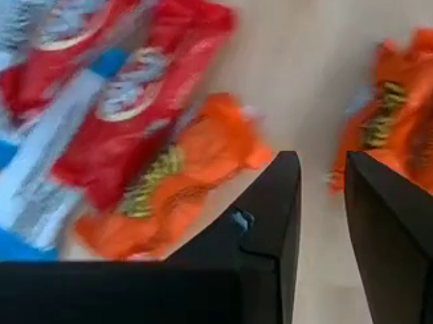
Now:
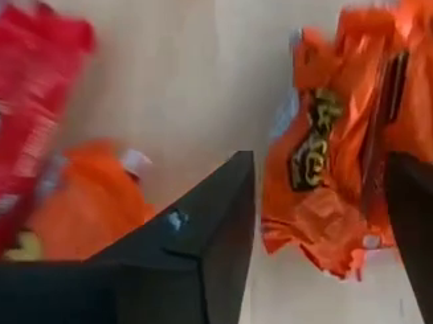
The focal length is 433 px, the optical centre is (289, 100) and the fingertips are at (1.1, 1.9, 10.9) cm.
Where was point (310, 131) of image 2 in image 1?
[377, 111]
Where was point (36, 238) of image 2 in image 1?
[180, 150]
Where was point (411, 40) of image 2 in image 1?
out of view
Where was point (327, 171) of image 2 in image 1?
[387, 140]
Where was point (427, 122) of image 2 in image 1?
out of view
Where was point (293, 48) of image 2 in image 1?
[374, 51]
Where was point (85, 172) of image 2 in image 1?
[214, 113]
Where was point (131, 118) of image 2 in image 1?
[246, 82]
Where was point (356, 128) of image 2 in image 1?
[411, 116]
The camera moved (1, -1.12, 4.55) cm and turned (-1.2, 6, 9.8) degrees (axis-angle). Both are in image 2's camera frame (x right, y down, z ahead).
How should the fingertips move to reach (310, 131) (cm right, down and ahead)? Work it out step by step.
In image 1: (377, 111)
Lens distortion: small
Without the rotation = (377, 111) rotated by (1.2, -6, -9.8) degrees = (331, 91)
Parallax in y = 91 - 131 = -40 px
Pixels from centre = 91 - 100 = -9 px
Depth = (focal length * move down - pixels from centre * move ahead) / parallax = (433 * (-1.12) - (-9) * 4.55) / (-40) = (-484.96 - (-40.95)) / (-40) = -444.01 / (-40) = 11.1 cm
Right of the camera = (x - centre x) * depth / focal length = (310 - 289) * 11.1 / 433 = 0.5 cm
Down from the camera = (y - centre y) * depth / focal length = (131 - 100) * 11.1 / 433 = 0.8 cm
From the fingertips = (right, down, depth) - fingertips = (0.5, 0.8, 11.1) - (1.1, 1.9, 10.9) = (-0.6, -1.1, 0.2) cm
Is that point where the fingertips would close? maybe
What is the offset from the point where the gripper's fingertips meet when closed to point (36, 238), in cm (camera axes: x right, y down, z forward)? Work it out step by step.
In image 1: (180, 150)
Lens distortion: small
Without the rotation = (180, 150) rotated by (1.2, -6, -9.8) degrees = (141, 165)
Parallax in x = 141 - 36 = 105 px
Pixels from centre = 141 - 289 = -148 px
Depth = (focal length * move right - pixels from centre * move ahead) / parallax = (433 * 1 - (-148) * 4.55) / 105 = (433 - (-673.4)) / 105 = 1106.4 / 105 = 10.5 cm
Right of the camera = (x - centre x) * depth / focal length = (36 - 289) * 10.5 / 433 = -6.1 cm
Down from the camera = (y - centre y) * depth / focal length = (238 - 100) * 10.5 / 433 = 3.3 cm
From the fingertips = (right, down, depth) - fingertips = (-6.1, 3.3, 10.5) - (1.1, 1.9, 10.9) = (-7.2, 1.4, -0.4) cm
Is that point where the fingertips would close? no
